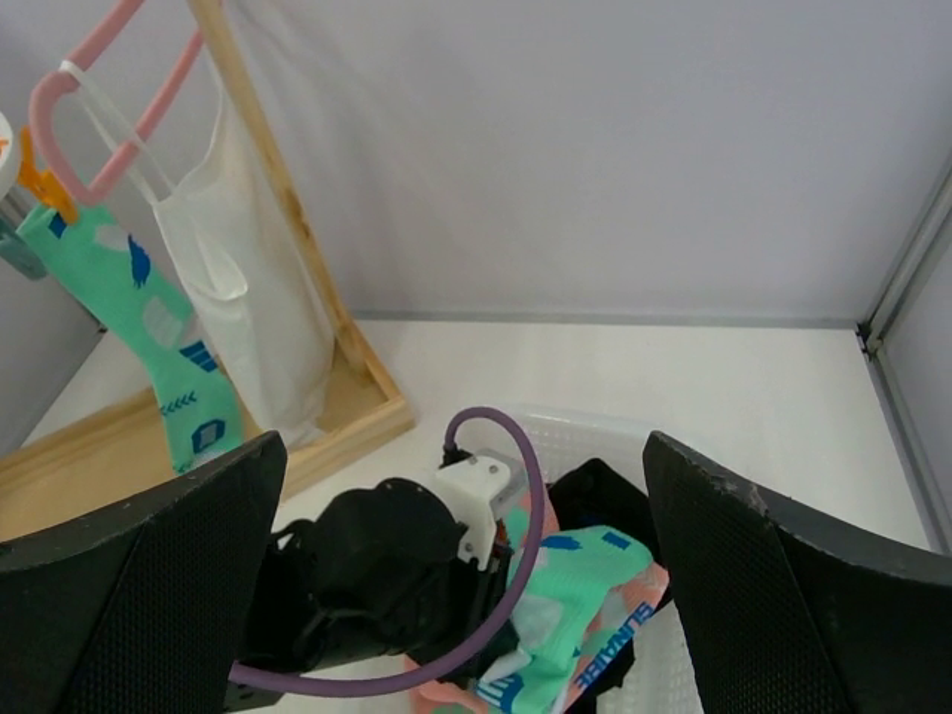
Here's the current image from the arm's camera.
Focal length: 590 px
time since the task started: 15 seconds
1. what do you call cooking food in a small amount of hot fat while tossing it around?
sautéing
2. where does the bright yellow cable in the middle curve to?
there's no yellow cable, the one curving there is purple
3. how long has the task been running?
15 seconds
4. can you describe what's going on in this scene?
a black robotic hand or gripper with a purple cable is reaching into a clear bin of colourful patterned fabric. on the left, a wooden stand has a white bag and a green patterned sock hanging near it. it all sits on a white surface with pale walls around it.
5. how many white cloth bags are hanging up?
just one
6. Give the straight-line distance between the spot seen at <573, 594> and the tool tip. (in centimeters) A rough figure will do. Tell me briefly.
Roughly 34 cm.
